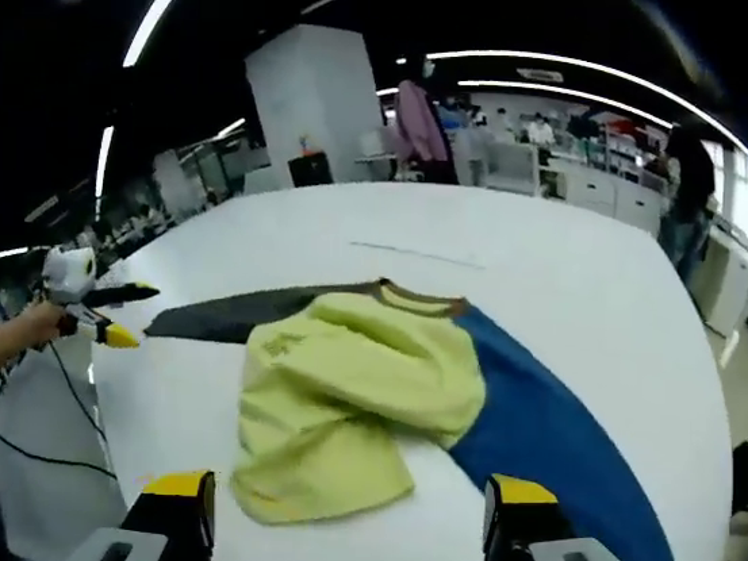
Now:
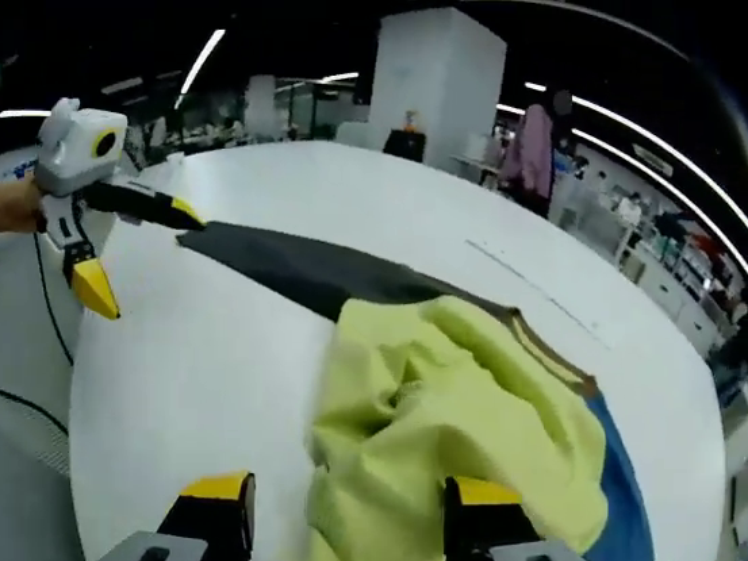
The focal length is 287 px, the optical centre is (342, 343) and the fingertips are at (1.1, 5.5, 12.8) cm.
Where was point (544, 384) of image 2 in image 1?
[406, 325]
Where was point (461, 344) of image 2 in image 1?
[338, 323]
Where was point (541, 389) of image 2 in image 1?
[402, 329]
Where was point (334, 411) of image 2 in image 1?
[248, 402]
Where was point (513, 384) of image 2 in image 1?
[380, 335]
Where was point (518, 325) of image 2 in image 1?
[387, 289]
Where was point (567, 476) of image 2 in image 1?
[436, 380]
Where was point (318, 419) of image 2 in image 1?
[240, 412]
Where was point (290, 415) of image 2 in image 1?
[231, 417]
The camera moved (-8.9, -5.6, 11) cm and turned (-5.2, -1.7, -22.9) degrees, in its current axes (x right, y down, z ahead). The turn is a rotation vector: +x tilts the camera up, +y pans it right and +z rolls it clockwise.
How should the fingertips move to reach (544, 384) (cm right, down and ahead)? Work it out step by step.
Match in image 1: (406, 325)
Lens distortion: too large to triangulate
Depth by eye ≈ 19.4 cm
Right of the camera ≈ 16.8 cm
Down from the camera ≈ 3.4 cm
Offset = (right, down, depth) - fingertips = (16.8, 3.4, 19.4) - (1.1, 5.5, 12.8) = (15.7, -2.1, 6.6) cm
Between the fingers? no
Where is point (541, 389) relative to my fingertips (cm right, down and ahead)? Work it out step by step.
Match in image 1: (402, 329)
Lens distortion: too large to triangulate
Depth by eye ≈ 19.2 cm
Right of the camera ≈ 16.3 cm
Down from the camera ≈ 3.8 cm
Offset = (right, down, depth) - fingertips = (16.3, 3.8, 19.2) - (1.1, 5.5, 12.8) = (15.2, -1.7, 6.4) cm
Between the fingers? no
